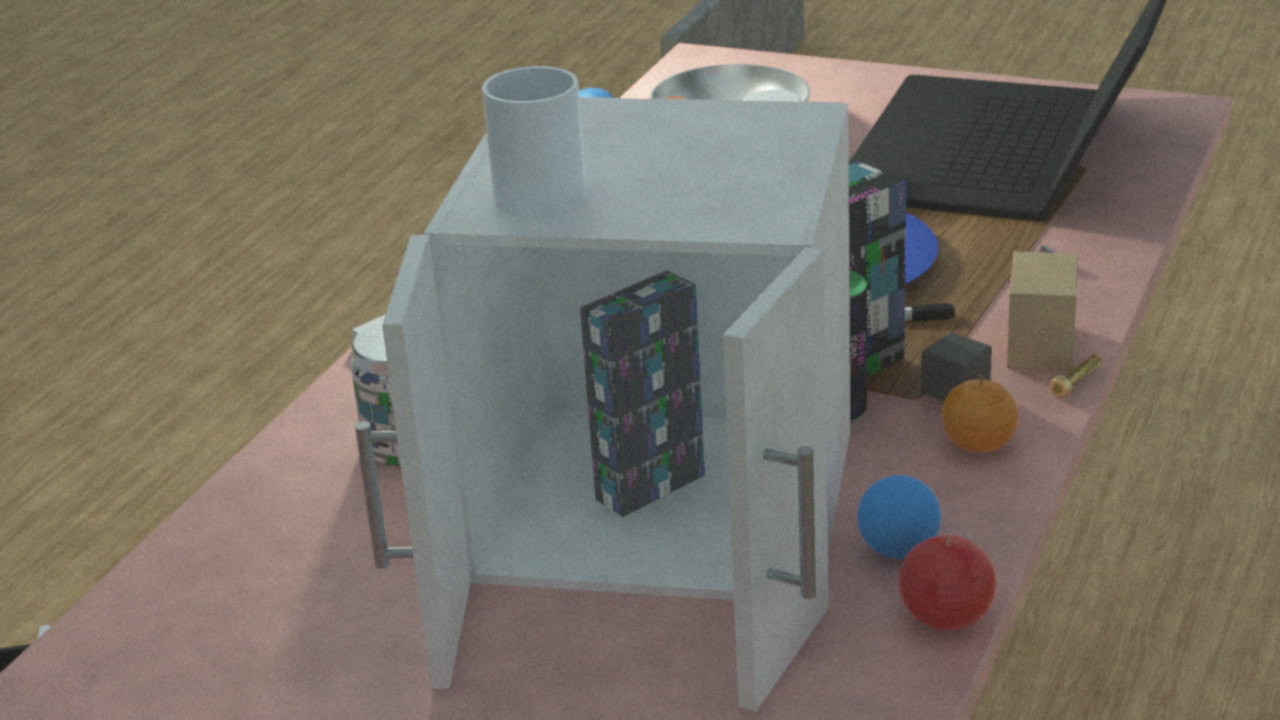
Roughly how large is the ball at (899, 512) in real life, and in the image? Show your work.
Real span ≈ 6.5 cm
Opposite edges: (863, 538), (931, 491)
Span in pixels = √((931 − 863)² + (538 − 491)²) = 83 px
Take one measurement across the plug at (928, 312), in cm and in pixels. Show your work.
Real span ≈ 4.8 cm
Opposite edges: (905, 314), (954, 310)
Span in pixels = √((954 − 905)² + (314 − 310)²) = 49 px
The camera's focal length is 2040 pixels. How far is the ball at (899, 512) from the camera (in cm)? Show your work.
Depth = focal length × real span ÷ span in pixels = 2040 × 6.5 ÷ 83 = 159.8 cm
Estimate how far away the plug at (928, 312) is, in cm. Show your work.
Depth = focal length × real span ÷ span in pixels = 2040 × 4.8 ÷ 49 = 199.8 cm
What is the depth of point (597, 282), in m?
1.776
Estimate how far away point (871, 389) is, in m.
1.863
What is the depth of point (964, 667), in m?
1.511
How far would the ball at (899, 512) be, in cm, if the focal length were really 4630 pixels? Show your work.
Depth = focal length × real span ÷ span in pixels = 4630 × 6.5 ÷ 83 = 362.6 cm
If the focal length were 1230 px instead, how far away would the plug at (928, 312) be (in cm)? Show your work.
Depth = focal length × real span ÷ span in pixels = 1230 × 4.8 ÷ 49 = 120.5 cm
